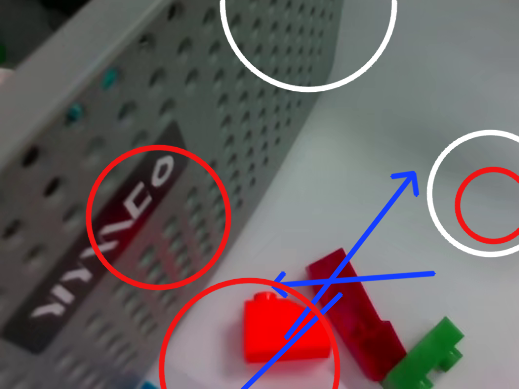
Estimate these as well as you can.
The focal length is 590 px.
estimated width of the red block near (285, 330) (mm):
22
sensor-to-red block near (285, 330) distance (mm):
214
